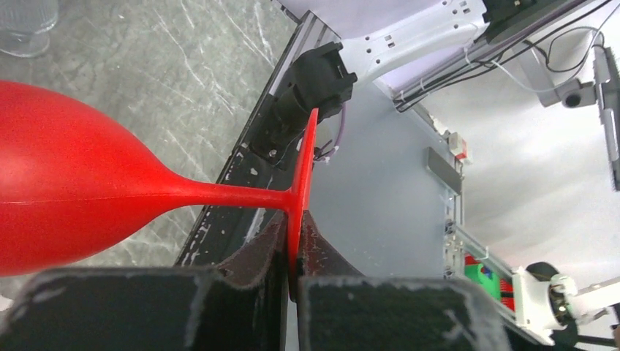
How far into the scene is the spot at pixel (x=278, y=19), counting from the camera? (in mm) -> Approximately 606 millimeters
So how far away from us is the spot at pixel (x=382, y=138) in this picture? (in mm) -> Approximately 682 millimeters
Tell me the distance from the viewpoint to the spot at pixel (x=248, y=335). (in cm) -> Approximately 5.4 centimeters
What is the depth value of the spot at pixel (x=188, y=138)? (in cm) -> Approximately 41.6 centimeters
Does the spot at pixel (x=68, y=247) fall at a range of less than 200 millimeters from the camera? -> Yes
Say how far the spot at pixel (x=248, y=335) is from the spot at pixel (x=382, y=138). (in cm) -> Approximately 65.9 centimeters
